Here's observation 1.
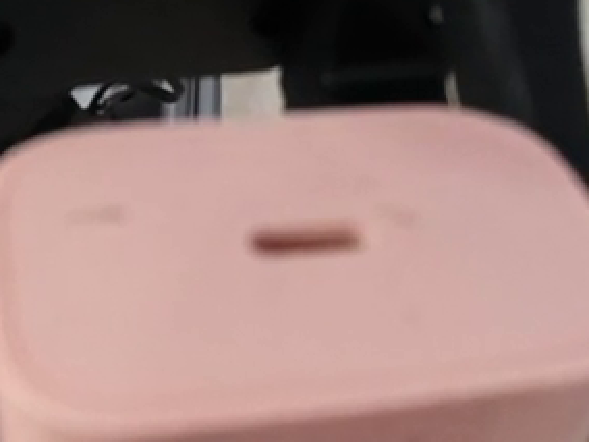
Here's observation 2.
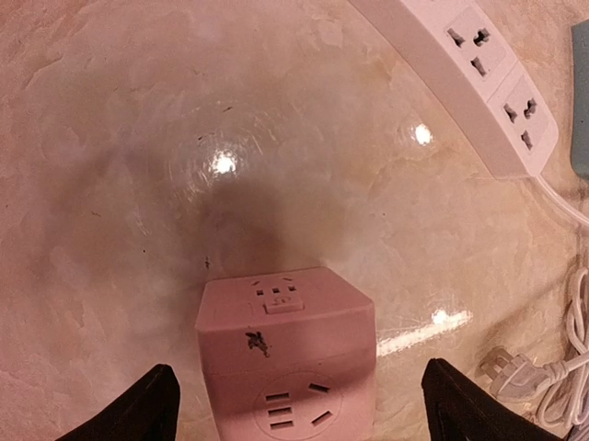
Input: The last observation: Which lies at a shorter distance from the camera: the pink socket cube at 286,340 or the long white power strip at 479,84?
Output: Pretty sure it's the pink socket cube.
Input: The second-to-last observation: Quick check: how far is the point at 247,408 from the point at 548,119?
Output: Somewhere around 40 mm.
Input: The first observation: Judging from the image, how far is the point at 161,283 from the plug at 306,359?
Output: Best guess: 10 mm.
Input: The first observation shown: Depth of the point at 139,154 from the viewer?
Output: Roughly 72 mm from the viewpoint.
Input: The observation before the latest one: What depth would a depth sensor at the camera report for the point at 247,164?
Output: About 71 mm.
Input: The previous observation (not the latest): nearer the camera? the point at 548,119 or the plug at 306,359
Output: The plug at 306,359.
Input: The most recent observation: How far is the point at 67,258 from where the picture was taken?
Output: About 133 mm from the camera.
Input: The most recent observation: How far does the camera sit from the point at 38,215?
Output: Roughly 127 mm.
